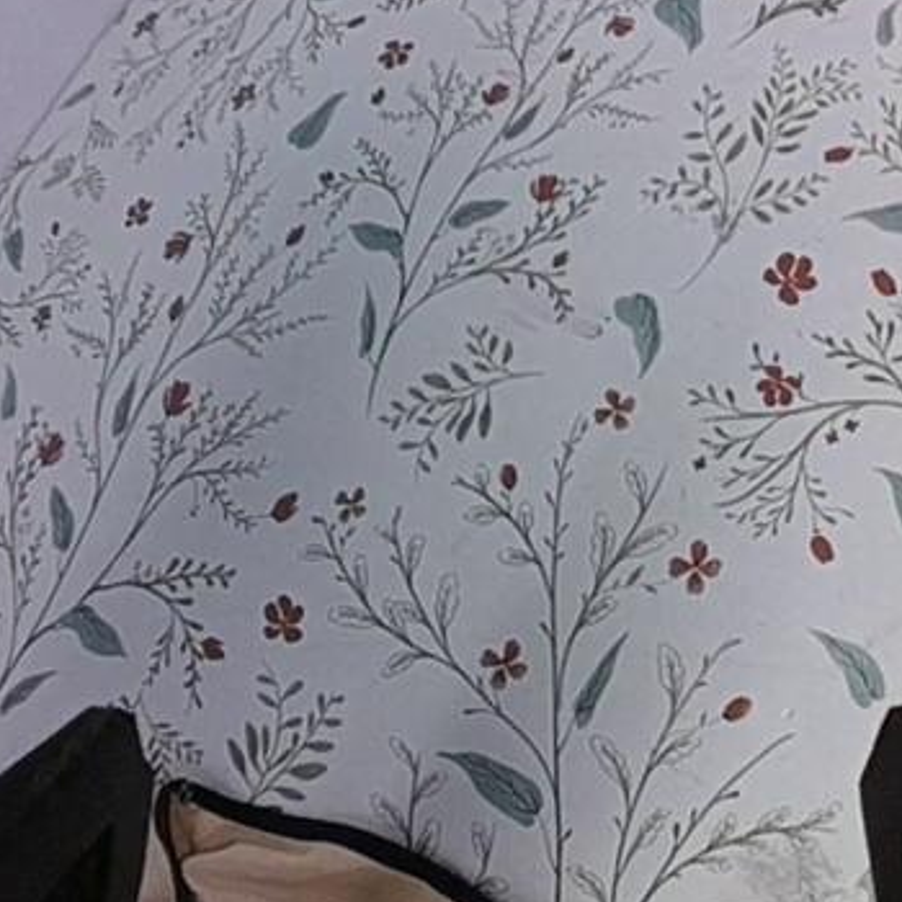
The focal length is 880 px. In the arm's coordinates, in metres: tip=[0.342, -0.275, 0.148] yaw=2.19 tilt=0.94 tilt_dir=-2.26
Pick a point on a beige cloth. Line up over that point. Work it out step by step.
Beige cloth: at (269, 892)
Where the gripper would land: (688, 739)
Error right in the image ≈ -0.123 m
Error up in the image ≈ -0.051 m
Image right, in the arm's axes = (cos(yaw), sin(yaw)) = (cos(2.19), sin(2.19)) = (-0.580, 0.814)
Image up, in the arm's axes = (-sin(yaw), cos(yaw)) = (-0.814, -0.580)
Move = error right * image right + error up * image up = -0.123 * (-0.580, 0.814) + (-0.051) * (-0.814, -0.580) = (0.113, -0.071) m
Target = tip + move = (0.342, -0.275) + (0.113, -0.071) = (0.455, -0.346) m
Length of the move = sqrt(0.113^2 + (-0.071)^2) = 0.133 m
Lined up before moving (within 0.02 m)? 0.133 >= 0.02, so no
